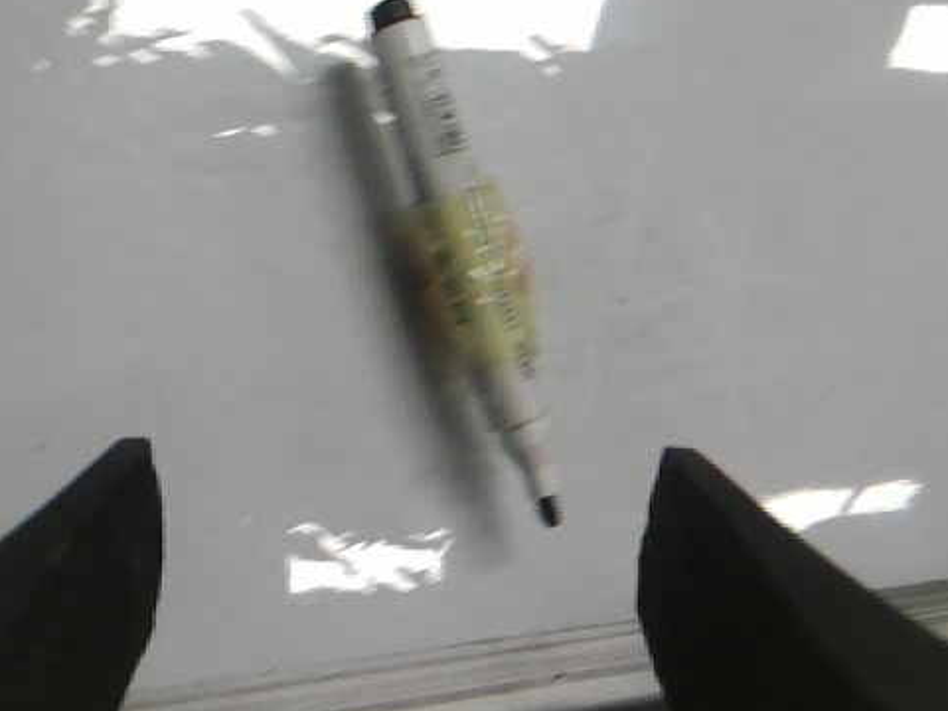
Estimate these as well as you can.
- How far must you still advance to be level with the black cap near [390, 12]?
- about 0.144 m
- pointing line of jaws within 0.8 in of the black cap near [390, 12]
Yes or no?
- no
